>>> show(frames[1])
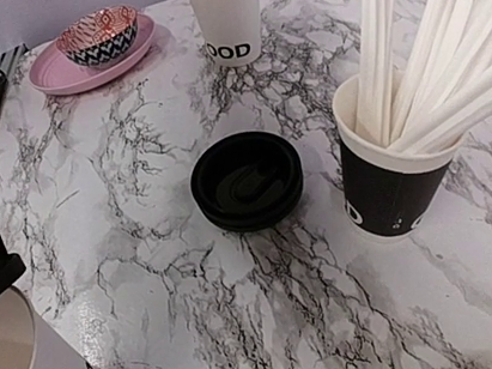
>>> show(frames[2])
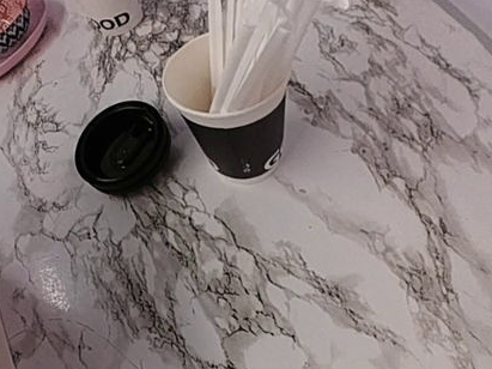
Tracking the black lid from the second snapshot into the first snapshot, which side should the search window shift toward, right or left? right
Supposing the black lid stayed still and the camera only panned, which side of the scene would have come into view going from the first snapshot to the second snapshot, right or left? right
